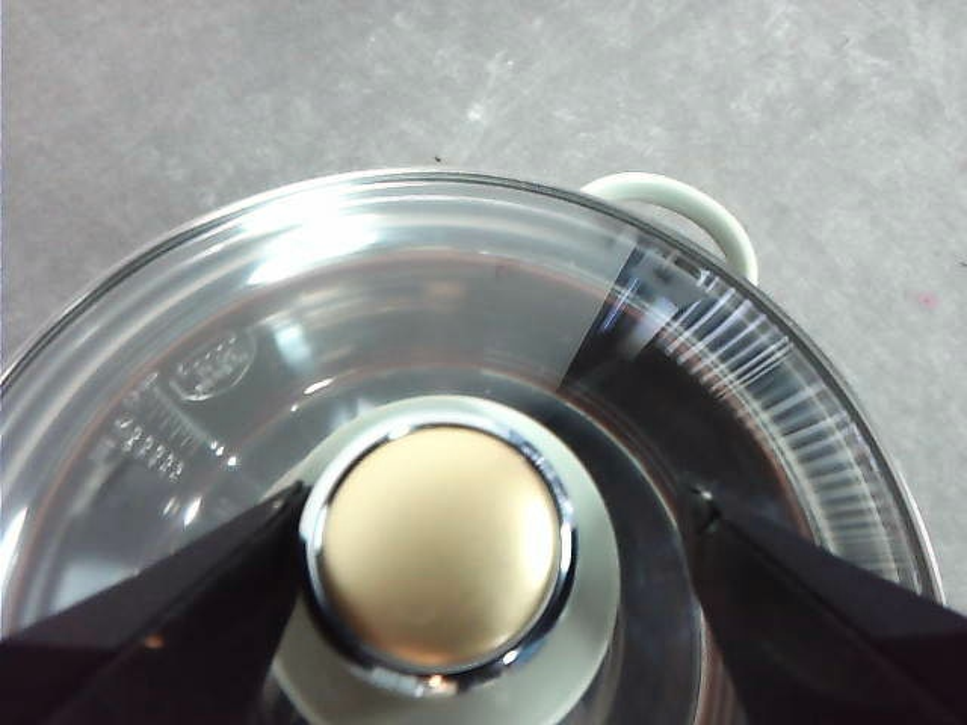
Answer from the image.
[request] How far left/right must the TCP travel to sit in line with the lid near <257, 348>?
a: 7.3 cm left
b: 7.3 cm right
[reply] a
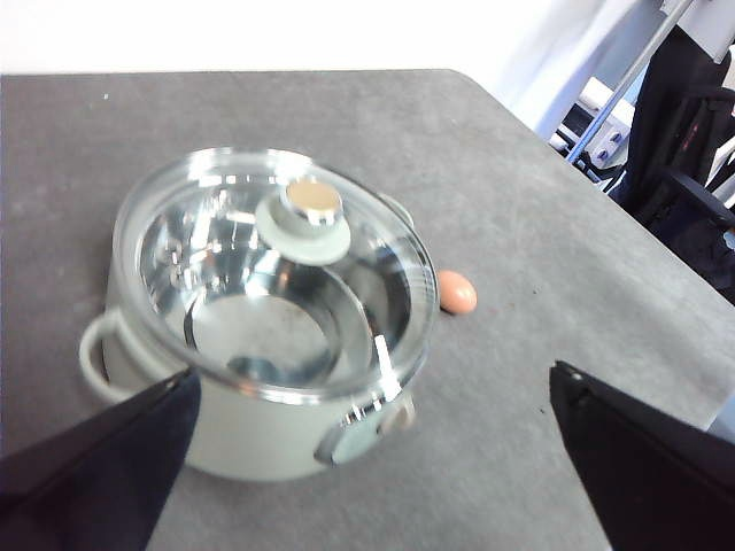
[request] How far left/right must the TCP travel to sit in line with the lid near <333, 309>?
a: 4.1 cm left
b: 4.1 cm right
[reply] a
